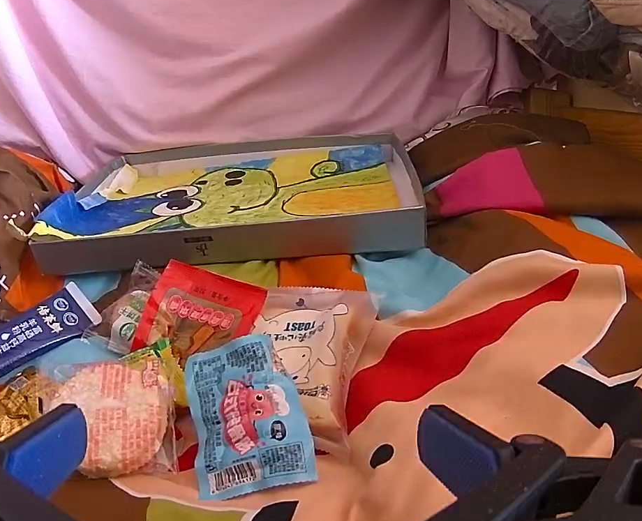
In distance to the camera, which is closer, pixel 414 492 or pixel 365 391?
pixel 414 492

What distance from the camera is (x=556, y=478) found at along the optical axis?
7.8cm

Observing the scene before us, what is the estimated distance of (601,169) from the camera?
0.42 metres

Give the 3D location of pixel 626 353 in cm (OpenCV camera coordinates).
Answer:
(16.4, 4.6, 23.7)

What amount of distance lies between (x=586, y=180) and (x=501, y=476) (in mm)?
411

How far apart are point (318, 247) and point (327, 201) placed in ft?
0.39

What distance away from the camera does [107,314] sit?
35.8 cm

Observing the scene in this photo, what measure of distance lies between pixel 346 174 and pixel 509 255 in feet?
0.93

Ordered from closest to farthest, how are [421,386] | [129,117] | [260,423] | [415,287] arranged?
1. [260,423]
2. [421,386]
3. [415,287]
4. [129,117]

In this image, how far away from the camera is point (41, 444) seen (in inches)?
3.59

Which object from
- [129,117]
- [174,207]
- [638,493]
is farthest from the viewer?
[129,117]

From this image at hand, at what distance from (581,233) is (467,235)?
9.5cm

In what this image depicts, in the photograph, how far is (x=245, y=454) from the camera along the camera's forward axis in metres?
0.26

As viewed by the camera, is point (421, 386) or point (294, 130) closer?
point (421, 386)

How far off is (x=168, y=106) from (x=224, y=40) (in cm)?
11.3

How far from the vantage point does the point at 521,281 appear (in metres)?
0.33

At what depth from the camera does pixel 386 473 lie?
0.23 meters

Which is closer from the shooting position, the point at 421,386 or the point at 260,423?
the point at 260,423

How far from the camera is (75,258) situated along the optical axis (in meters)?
0.43

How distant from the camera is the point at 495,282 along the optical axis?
333mm

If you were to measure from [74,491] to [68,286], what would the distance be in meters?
0.20

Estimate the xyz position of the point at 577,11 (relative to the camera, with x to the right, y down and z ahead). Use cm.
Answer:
(24.4, -22.9, 39.8)

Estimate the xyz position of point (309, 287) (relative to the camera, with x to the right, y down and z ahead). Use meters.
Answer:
(-0.009, 0.021, 0.400)
